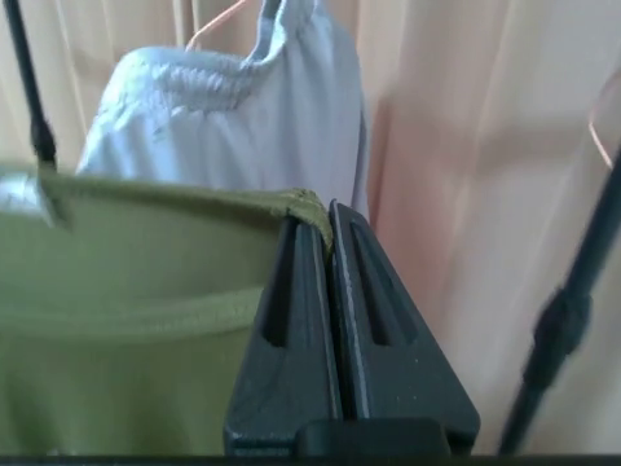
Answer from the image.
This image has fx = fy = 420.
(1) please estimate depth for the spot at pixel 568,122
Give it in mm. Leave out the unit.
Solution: 522
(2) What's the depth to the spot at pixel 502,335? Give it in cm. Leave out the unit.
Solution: 67.1
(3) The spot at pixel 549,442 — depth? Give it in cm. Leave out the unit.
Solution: 70.5
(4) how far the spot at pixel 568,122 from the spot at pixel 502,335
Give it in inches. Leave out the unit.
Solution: 13.1
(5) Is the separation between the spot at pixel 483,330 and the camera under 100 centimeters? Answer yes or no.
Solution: yes
